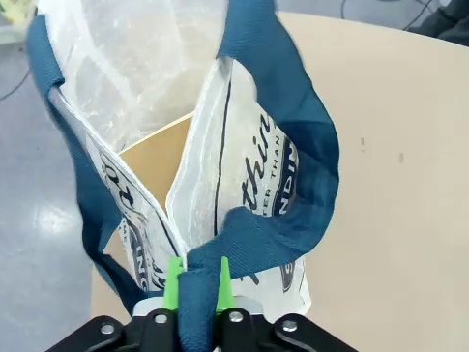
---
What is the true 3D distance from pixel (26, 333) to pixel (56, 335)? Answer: 5.8 in
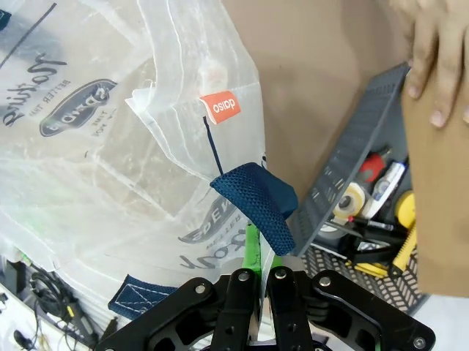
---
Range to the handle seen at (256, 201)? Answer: 4.8 in
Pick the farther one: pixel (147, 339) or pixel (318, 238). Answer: pixel (318, 238)
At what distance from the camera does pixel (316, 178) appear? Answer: 14.9 in
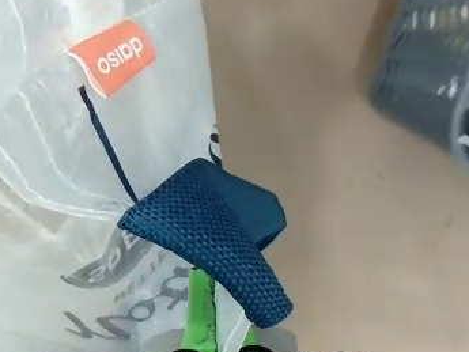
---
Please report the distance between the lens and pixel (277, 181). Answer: 15.6 in
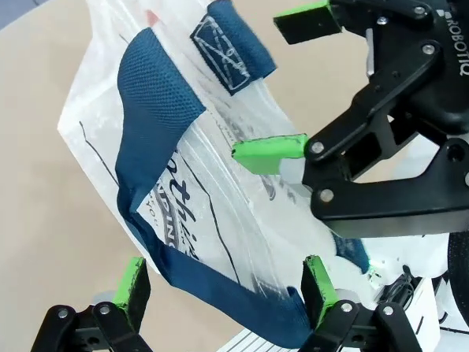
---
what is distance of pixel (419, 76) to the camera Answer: 3.3 in
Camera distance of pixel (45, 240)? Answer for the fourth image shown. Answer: 12.3 in
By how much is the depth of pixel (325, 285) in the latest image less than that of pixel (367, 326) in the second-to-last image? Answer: 12.8 in
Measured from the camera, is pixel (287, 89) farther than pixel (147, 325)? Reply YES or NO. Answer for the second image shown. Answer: YES
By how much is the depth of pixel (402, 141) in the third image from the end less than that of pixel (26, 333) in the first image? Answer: 31.3 in
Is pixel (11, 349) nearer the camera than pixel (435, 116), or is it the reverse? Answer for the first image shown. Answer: pixel (435, 116)
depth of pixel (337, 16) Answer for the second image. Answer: 12.5 in
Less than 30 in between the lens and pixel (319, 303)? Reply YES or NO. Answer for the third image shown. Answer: YES
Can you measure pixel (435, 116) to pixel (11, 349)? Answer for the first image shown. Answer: 63.9 in
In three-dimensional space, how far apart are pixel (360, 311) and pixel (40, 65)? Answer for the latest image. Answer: 16.6 in
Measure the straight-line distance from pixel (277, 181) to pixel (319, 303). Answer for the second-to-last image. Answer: 4.7 in
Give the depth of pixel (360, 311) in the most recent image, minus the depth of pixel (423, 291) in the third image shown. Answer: -13.2 in
